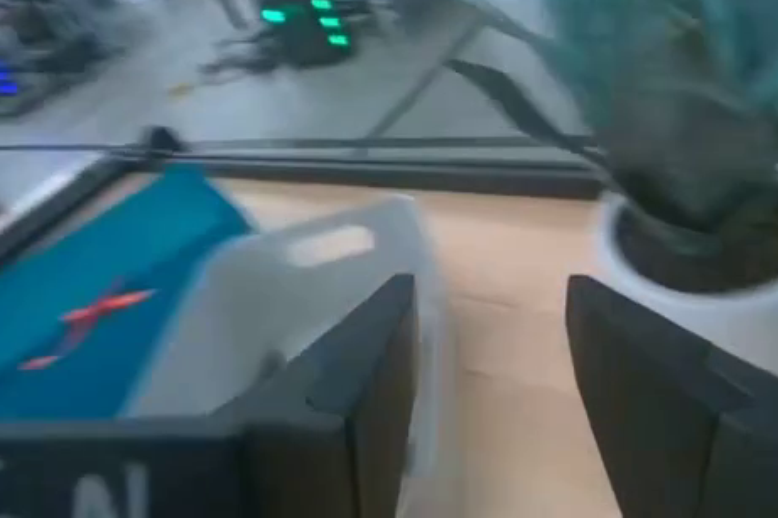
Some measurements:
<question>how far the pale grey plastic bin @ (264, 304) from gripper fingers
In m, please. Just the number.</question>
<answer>0.279</answer>
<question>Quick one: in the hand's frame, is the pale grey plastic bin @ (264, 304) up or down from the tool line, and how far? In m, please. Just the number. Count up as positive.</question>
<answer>-0.124</answer>
